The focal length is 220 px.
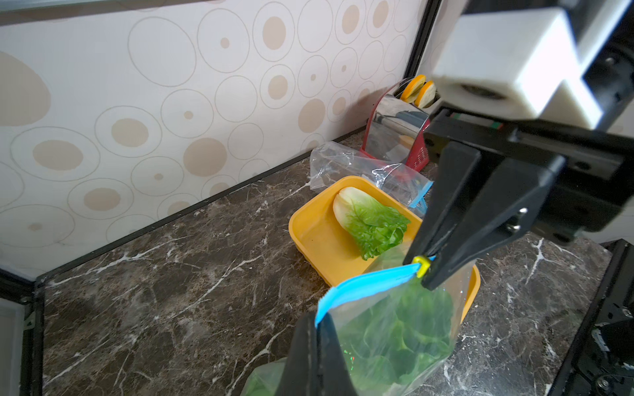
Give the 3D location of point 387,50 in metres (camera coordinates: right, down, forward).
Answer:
(0.238, -0.445, 0.718)

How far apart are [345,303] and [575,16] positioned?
0.381 ft

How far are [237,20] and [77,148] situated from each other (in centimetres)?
37.1

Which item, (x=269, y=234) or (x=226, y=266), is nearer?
(x=226, y=266)

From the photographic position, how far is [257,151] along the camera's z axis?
0.656m

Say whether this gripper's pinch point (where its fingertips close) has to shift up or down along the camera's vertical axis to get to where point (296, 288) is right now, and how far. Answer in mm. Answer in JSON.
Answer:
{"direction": "down", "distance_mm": 130}

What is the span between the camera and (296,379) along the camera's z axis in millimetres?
62

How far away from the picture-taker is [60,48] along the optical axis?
32.3 centimetres

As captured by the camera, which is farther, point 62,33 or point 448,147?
point 62,33

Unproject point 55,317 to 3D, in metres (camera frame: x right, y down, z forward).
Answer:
(-0.494, 0.216, 0.422)

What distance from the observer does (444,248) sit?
130 millimetres

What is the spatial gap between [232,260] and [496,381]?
54.3 centimetres

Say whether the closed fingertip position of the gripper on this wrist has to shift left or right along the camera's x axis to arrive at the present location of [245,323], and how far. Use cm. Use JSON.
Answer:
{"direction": "left", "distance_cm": 13.2}

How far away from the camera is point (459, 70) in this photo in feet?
0.265

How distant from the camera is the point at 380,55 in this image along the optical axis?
0.715 metres

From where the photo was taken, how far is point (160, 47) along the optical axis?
1.278 ft

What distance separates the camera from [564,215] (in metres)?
0.128

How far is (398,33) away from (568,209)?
0.768 metres

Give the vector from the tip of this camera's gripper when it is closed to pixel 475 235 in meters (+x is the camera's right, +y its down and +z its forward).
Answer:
(0.088, -0.031, 0.026)

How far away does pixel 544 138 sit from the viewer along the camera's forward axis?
116 mm

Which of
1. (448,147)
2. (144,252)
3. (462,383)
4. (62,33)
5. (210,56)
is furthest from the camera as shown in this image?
(144,252)

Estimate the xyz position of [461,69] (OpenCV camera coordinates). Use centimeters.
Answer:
(5.3, -4.3, 8.0)

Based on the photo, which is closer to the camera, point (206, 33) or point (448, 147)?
point (448, 147)

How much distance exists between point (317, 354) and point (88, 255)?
0.691 m

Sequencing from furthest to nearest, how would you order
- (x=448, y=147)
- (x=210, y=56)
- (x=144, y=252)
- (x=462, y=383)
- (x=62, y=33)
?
(x=144, y=252) → (x=210, y=56) → (x=462, y=383) → (x=62, y=33) → (x=448, y=147)

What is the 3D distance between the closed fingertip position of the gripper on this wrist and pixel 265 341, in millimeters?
384

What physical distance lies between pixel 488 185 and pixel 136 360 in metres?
0.557
